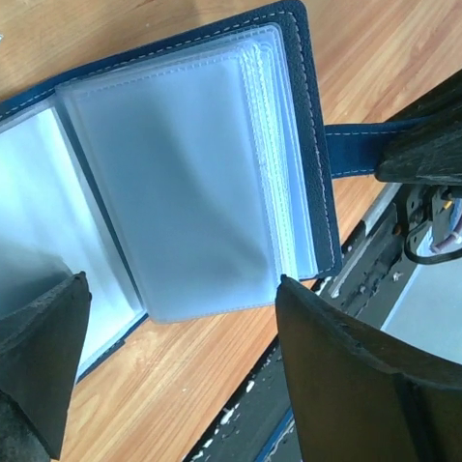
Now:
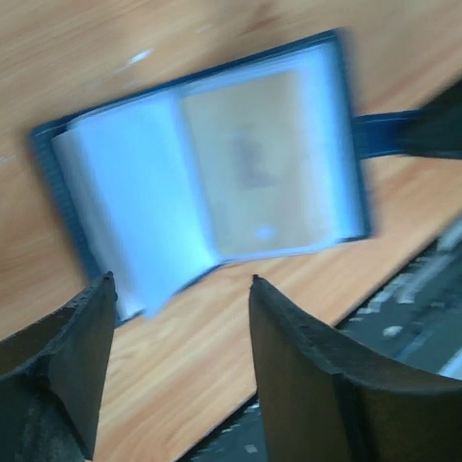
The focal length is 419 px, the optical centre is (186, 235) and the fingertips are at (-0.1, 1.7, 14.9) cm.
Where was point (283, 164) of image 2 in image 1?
[226, 192]
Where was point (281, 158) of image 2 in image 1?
[223, 184]
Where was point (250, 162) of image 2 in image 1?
[179, 191]
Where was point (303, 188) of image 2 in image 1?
[255, 222]
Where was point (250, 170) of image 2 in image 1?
[180, 201]
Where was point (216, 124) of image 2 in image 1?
[124, 138]
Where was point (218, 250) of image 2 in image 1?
[141, 307]
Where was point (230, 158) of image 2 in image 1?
[149, 186]
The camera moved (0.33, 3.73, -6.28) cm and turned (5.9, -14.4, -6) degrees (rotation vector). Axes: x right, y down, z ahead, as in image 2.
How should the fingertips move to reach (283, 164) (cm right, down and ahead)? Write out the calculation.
Match in image 1: (226, 192)
Lens distortion: small
Corrected for the turn = (226, 192) rotated by (-5.9, 14.4, 6) degrees = (339, 245)
Shift in y = 245 - 164 = 81 px
Pixels from centre = 245 - 235 = 10 px
Depth = (focal length · move down - pixels from centre · move ahead) / shift = (419 · 3.73 - 10 · (-6.28)) / 81 = (1562.87 - (-62.8)) / 81 = 1625.67 / 81 = 20.1 cm
Right of the camera = (x - centre x) · depth / focal length = (283 - 186) · 20.1 / 419 = 4.7 cm
Down from the camera = (y - centre y) · depth / focal length = (164 - 235) · 20.1 / 419 = -3.4 cm
Offset = (right, down, depth) - fingertips = (4.7, -3.4, 20.1) - (-0.1, 1.7, 14.9) = (4.8, -5.1, 5.2) cm
Would the fingertips close on that exact spot? no
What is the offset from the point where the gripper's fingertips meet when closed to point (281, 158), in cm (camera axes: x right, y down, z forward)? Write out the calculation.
Match in image 1: (223, 184)
Lens distortion: small
Corrected for the turn = (223, 184) rotated by (-5.9, 14.4, 6) degrees = (336, 236)
Shift in y = 236 - 158 = 78 px
Pixels from centre = 236 - 235 = 1 px
Depth = (focal length · move down - pixels from centre · move ahead) / shift = (419 · 3.73 - 1 · (-6.28)) / 78 = (1562.87 - (-6.28)) / 78 = 1569.15 / 78 = 20.1 cm
Right of the camera = (x - centre x) · depth / focal length = (281 - 186) · 20.1 / 419 = 4.6 cm
Down from the camera = (y - centre y) · depth / focal length = (158 - 235) · 20.1 / 419 = -3.7 cm
Offset = (right, down, depth) - fingertips = (4.6, -3.7, 20.1) - (-0.1, 1.7, 14.9) = (4.7, -5.4, 5.2) cm
Would the fingertips close on that exact spot? no
